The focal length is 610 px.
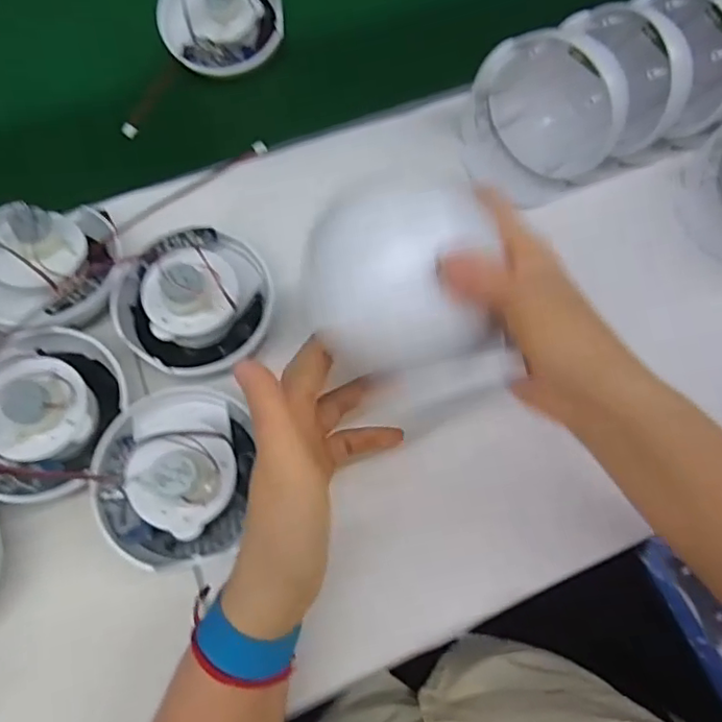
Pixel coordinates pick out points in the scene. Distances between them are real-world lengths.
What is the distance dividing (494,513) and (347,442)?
0.147 m

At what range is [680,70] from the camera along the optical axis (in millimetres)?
421

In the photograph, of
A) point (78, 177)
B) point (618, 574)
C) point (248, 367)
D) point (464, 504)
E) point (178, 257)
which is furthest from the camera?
point (78, 177)

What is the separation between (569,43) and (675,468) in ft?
0.971

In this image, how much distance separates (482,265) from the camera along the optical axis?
10.80 inches

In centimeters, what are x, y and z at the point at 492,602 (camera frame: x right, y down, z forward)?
(9.1, 16.7, 45.7)

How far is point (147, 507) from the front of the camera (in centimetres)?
36.3

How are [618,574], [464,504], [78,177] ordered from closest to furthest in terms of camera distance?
[464,504] → [618,574] → [78,177]

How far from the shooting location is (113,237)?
1.421 ft

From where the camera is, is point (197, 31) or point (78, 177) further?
point (78, 177)

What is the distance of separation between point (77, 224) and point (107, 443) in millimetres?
162

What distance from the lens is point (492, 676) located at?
0.442 metres

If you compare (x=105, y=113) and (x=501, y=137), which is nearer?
(x=501, y=137)

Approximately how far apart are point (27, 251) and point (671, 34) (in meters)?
0.466

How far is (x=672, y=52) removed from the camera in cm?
41.8

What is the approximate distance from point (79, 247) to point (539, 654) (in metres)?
0.440

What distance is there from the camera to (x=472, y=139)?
51.0 centimetres

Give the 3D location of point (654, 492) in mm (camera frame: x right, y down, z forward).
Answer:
(154, 67, 340)

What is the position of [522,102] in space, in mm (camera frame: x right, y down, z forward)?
(131, -213, 486)

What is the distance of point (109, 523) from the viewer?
373mm

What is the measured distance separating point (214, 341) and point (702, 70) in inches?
16.72

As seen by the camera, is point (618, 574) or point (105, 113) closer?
point (618, 574)

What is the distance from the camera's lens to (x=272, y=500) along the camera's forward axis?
11.28 inches
